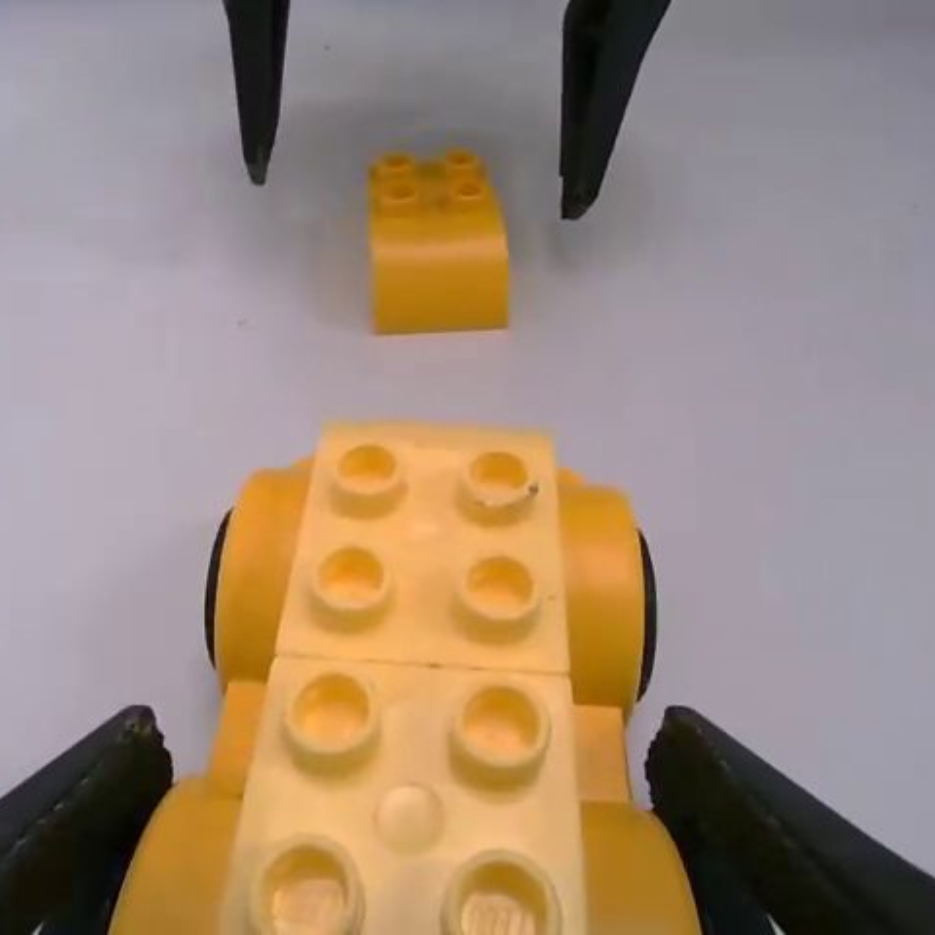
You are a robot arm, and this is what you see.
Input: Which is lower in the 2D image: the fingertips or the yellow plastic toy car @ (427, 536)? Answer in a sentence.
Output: The fingertips are lower in the 2D image.
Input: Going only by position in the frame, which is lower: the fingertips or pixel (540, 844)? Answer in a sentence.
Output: Pixel (540, 844) is lower in the frame.
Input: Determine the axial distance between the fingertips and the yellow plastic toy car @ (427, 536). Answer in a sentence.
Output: Measured along the approach axis, the fingertips are short of the yellow plastic toy car @ (427, 536) by 8 millimetres.
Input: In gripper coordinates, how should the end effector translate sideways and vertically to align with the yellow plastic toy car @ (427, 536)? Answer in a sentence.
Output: The in-plane displacement from the gripper axis to the yellow plastic toy car @ (427, 536) amounts to 3 millimetres to the right and 26 millimetres up.
